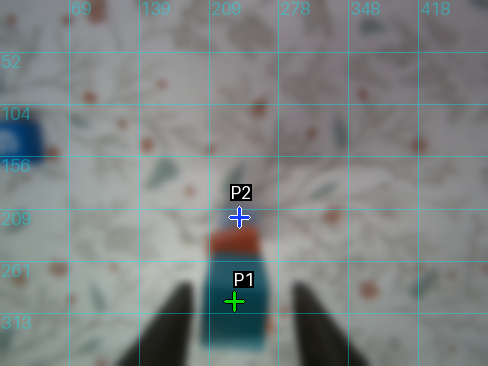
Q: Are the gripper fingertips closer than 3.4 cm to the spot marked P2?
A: no
